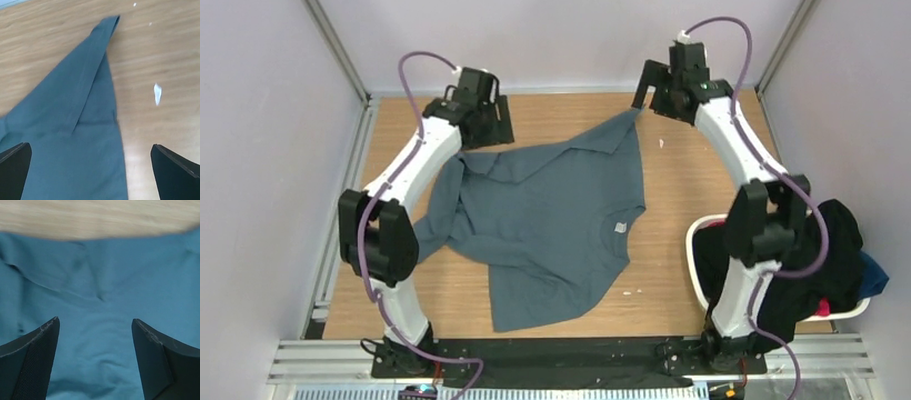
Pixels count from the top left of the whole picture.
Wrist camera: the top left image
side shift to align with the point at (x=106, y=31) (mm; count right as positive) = 20
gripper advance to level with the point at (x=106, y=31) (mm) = 215
